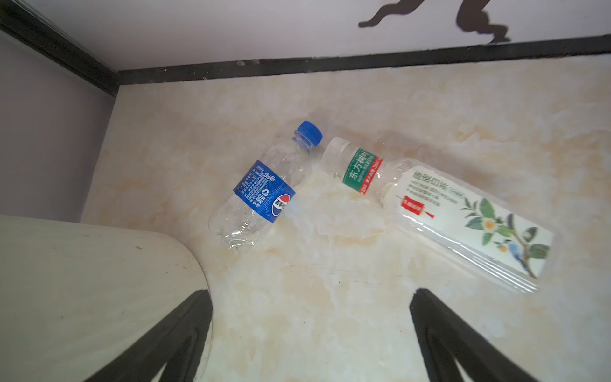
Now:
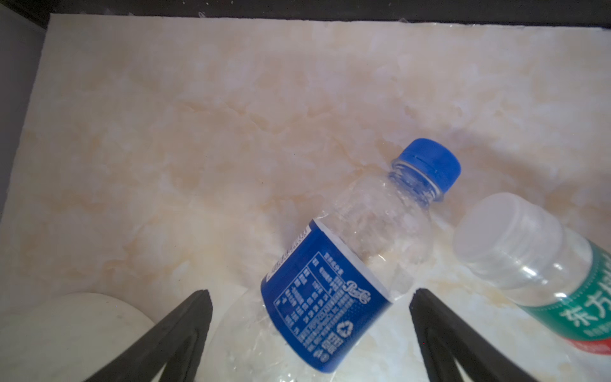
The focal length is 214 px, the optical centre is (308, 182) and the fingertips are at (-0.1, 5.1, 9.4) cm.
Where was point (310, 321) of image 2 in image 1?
[250, 190]
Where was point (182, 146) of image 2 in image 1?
[195, 146]
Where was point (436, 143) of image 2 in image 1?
[310, 122]
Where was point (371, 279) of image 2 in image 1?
[276, 172]
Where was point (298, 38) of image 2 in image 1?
[255, 85]
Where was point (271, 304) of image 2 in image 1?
[236, 189]
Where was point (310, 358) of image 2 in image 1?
[251, 205]
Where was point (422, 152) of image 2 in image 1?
[303, 126]
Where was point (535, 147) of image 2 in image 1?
[366, 123]
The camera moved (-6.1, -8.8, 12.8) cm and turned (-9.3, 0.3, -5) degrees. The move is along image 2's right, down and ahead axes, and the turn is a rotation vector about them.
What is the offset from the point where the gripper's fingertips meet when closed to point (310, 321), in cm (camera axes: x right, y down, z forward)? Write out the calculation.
Match in image 1: (250, 190)
Lens distortion: small
With the camera's turn undone = (250, 190) rotated by (9.3, -0.3, 5) degrees = (249, 150)
Disparity in y = 150 - 321 = -171 px
Pixels from centre = 150 - 182 = -32 px
Depth = (focal length · move down - pixels from centre · move ahead) / disparity = (214 · (-8.8) - (-32) · 12.8) / (-171) = (-1883.2 - (-409.6)) / (-171) = -1473.6 / (-171) = 8.6 cm
Right of the camera ≈ 0.0 cm
Down from the camera ≈ 5.3 cm
From the fingertips = (right, down, depth) - fingertips = (0.0, 5.3, 8.6) - (-0.1, 5.1, 9.4) = (0.1, 0.2, -0.8) cm
Would the fingertips close on that exact spot? yes
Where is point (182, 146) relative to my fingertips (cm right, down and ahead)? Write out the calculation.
Match in image 1: (195, 146)
Lens distortion: small, but non-square pixels can throw off triangulation
Estimated depth ≈ 17.6 cm
Right of the camera ≈ -10.4 cm
Down from the camera ≈ -2.7 cm
From the fingertips = (right, down, depth) - fingertips = (-10.4, -2.7, 17.6) - (-0.1, 5.1, 9.4) = (-10.3, -7.8, 8.2) cm
Would the fingertips close on that exact spot? no
